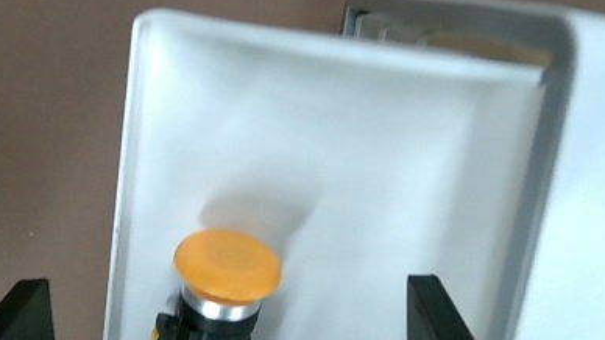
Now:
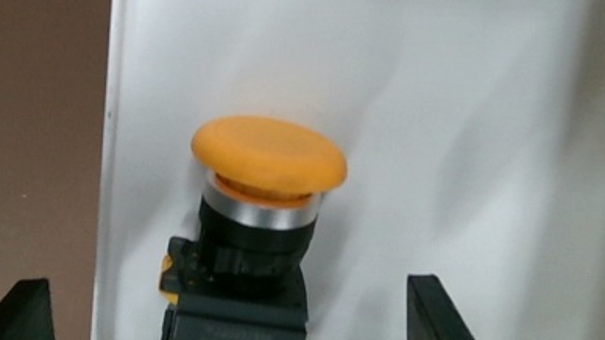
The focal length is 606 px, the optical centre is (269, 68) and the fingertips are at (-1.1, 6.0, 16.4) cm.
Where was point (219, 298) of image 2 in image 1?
out of view
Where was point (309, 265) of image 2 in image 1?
[256, 334]
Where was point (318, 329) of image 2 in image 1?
out of view
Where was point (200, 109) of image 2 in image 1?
[183, 222]
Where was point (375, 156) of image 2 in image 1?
[301, 264]
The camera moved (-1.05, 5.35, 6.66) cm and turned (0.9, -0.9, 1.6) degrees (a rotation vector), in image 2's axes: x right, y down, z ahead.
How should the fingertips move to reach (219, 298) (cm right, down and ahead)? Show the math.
In image 1: out of view, so can't triangulate
Depth by eye ≈ 14.0 cm
Right of the camera = (x - centre x) · depth / focal length = (219 - 269) · 14.0 / 606 = -1.2 cm
Down from the camera = (y - centre y) · depth / focal length = (298 - 68) · 14.0 / 606 = 5.3 cm
Offset = (right, down, depth) - fingertips = (-1.2, 5.3, 14.0) - (-1.1, 6.0, 16.4) = (-0.1, -0.7, -2.4) cm
Is that point where the fingertips would close? yes
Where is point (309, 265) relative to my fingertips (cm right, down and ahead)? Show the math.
In image 1: (256, 334)
Lens distortion: small
With the camera's turn undone = (256, 334) rotated by (-0.9, 0.9, -1.6) degrees = (273, 346)
Parallax in y = 346 - 265 = 81 px
Pixels from centre = 346 - 68 = 278 px
Depth = (focal length · move down - pixels from centre · move ahead) / parallax = (606 · 5.35 - 278 · 6.66) / 81 = (3242.1 - 1851.48) / 81 = 1390.62 / 81 = 17.2 cm
Right of the camera = (x - centre x) · depth / focal length = (309 - 269) · 17.2 / 606 = 1.1 cm
Down from the camera = (y - centre y) · depth / focal length = (265 - 68) · 17.2 / 606 = 5.6 cm
Offset = (right, down, depth) - fingertips = (1.1, 5.6, 17.2) - (-1.1, 6.0, 16.4) = (2.2, -0.4, 0.8) cm
Is that point where the fingertips would close? maybe
